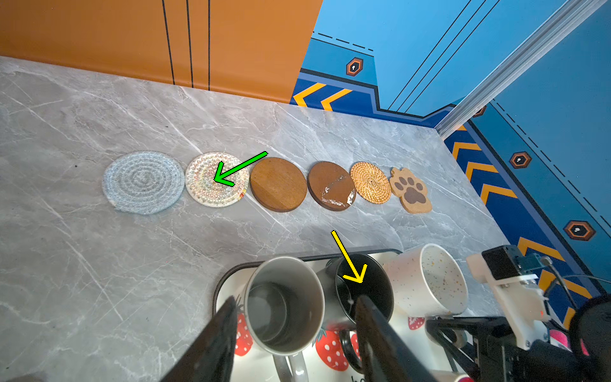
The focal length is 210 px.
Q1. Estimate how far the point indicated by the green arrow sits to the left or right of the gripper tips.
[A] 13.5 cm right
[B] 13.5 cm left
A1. [B] 13.5 cm left

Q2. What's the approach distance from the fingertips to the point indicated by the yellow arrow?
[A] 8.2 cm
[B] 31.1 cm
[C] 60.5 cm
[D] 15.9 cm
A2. [D] 15.9 cm

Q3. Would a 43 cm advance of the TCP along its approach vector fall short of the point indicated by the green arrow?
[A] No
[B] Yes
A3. [A] No

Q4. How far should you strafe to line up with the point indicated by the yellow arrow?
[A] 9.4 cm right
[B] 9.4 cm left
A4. [A] 9.4 cm right

